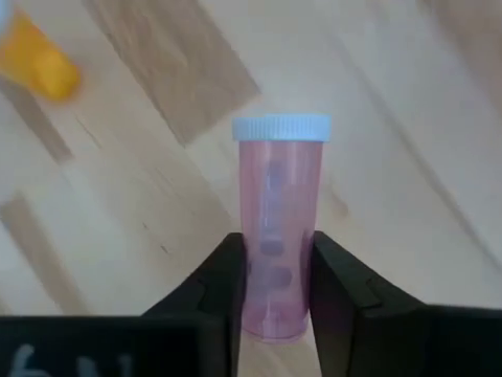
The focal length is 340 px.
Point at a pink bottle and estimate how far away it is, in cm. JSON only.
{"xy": [277, 220], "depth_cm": 9.0}
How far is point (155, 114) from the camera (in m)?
0.152
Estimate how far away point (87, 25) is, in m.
0.152
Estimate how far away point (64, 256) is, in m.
0.148
